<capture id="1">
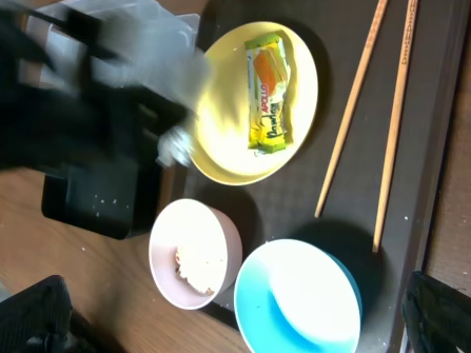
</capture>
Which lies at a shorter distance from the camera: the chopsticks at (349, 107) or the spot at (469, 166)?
the spot at (469, 166)
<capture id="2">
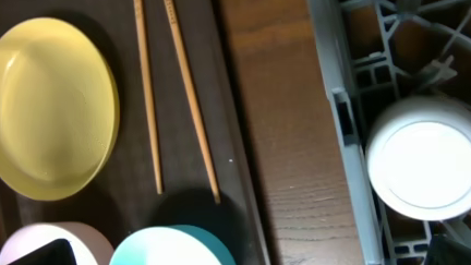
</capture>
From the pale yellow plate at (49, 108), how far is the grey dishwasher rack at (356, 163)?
12.8 inches
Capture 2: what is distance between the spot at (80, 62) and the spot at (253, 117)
7.4 inches
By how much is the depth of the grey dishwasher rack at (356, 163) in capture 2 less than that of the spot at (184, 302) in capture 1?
8.1 inches
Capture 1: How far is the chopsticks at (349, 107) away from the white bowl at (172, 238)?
10.1 inches
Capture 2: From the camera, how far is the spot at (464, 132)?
6.4 inches
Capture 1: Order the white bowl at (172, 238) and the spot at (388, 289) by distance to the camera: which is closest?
the spot at (388, 289)
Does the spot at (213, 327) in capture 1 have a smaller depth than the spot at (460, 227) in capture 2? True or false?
false
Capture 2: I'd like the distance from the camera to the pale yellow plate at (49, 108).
14.8 inches
